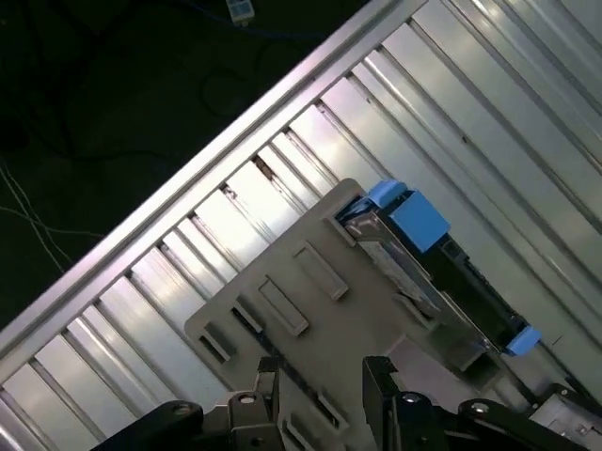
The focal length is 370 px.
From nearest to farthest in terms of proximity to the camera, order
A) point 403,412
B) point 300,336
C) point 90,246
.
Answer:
point 403,412 < point 300,336 < point 90,246

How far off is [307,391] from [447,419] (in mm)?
228

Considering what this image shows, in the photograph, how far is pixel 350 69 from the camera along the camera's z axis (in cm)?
35.4

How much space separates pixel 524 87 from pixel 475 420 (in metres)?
0.357

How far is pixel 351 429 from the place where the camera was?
33.5 cm

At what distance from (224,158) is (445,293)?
0.242 metres

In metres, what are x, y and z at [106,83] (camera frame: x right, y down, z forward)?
(-0.603, -0.461, 1.162)

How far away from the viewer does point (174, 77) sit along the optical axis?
1.165m

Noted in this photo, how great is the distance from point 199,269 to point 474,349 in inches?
9.76

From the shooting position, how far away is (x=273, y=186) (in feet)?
1.145

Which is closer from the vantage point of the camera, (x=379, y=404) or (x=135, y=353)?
(x=379, y=404)

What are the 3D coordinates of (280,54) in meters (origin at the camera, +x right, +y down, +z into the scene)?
(-0.057, -0.551, 1.171)

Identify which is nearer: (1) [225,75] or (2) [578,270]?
(2) [578,270]

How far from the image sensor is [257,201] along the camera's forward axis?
34.9cm

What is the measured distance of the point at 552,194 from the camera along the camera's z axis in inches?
13.82

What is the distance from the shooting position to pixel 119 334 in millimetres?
345

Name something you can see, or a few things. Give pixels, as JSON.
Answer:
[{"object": "disk", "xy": [399, 267]}]

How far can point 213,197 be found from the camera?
34.8 cm
